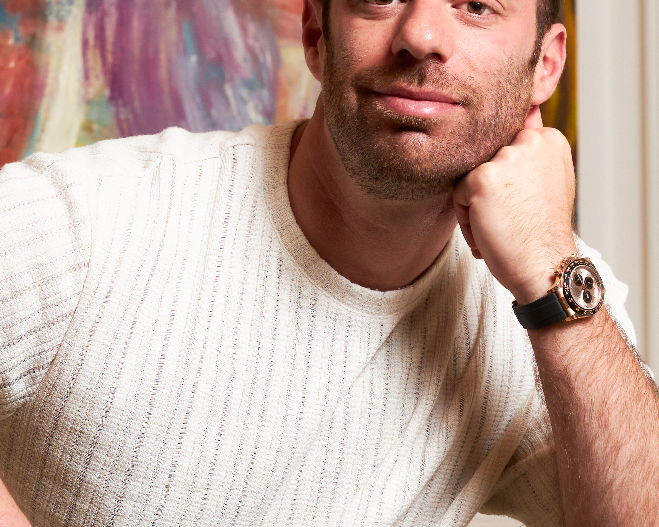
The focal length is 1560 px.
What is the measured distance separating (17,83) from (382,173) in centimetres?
104

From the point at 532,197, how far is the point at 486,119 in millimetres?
78

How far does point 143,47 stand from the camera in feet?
7.73

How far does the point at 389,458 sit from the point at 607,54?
1948 mm

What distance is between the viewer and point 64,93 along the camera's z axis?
2235 mm

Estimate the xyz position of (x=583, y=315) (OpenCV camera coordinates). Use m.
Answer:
(0.20, 0.04, 1.26)

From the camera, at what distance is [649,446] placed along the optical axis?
127cm

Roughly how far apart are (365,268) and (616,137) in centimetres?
189

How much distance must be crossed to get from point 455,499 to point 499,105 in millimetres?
341

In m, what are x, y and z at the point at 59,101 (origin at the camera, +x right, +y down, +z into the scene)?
(-0.39, -0.23, 2.23)

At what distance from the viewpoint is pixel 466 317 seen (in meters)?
1.39

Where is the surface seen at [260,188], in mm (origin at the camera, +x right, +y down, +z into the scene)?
(-60, -65, 1337)

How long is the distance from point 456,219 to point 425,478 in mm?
224

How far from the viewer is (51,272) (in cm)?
119

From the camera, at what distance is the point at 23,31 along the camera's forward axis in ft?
7.19

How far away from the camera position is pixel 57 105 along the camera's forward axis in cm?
223

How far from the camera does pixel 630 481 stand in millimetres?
1258

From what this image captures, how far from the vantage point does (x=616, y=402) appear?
1259 millimetres
